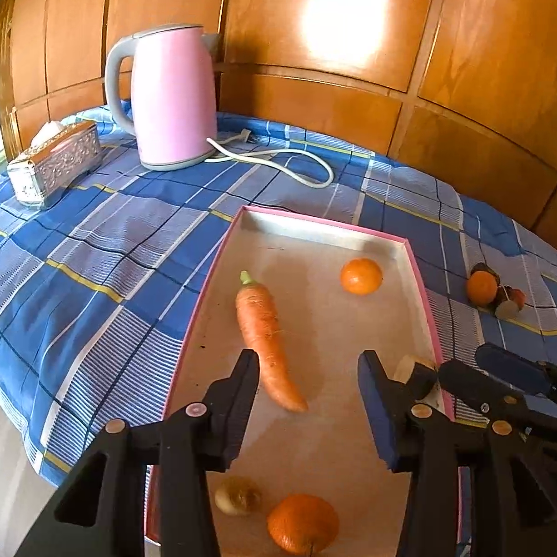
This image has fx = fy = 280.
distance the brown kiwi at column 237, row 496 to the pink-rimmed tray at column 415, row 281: 9 inches.
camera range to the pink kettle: 12 inches.
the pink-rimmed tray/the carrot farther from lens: The pink-rimmed tray.
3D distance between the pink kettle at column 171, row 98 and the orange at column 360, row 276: 14 inches.
